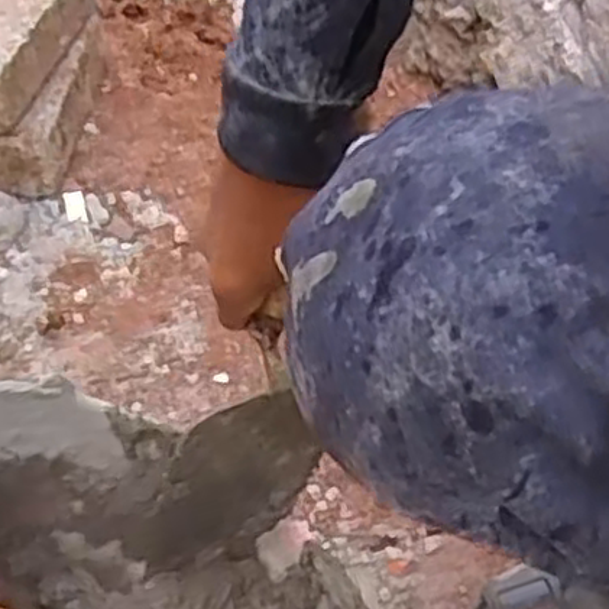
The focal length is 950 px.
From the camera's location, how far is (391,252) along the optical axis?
22.9cm

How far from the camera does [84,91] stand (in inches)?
32.76

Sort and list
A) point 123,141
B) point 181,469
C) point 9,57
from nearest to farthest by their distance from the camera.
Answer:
point 181,469 < point 9,57 < point 123,141

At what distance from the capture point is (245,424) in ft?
1.504

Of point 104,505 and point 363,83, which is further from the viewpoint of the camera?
point 104,505

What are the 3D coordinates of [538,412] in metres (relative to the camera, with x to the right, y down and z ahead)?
(0.051, 0.023, 0.208)

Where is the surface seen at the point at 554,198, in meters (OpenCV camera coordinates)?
(0.056, -0.024, 0.214)

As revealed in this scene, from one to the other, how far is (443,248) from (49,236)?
1.946ft

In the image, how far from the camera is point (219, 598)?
498 millimetres

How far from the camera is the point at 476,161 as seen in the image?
0.224m

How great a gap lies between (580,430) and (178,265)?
0.571 m

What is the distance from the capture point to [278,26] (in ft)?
1.206

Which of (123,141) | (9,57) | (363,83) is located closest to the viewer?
(363,83)

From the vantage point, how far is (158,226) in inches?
30.56

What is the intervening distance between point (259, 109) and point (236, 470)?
0.196 metres

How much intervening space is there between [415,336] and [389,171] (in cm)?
4.6

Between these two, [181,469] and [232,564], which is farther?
[232,564]

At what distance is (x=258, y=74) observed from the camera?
0.378m

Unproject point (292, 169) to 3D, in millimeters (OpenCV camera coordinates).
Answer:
(-5, -55, 388)

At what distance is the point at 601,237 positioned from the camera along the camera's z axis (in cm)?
21.2

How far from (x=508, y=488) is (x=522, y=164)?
75 millimetres

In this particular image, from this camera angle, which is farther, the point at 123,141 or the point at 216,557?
the point at 123,141

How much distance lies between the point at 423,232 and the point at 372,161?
34mm
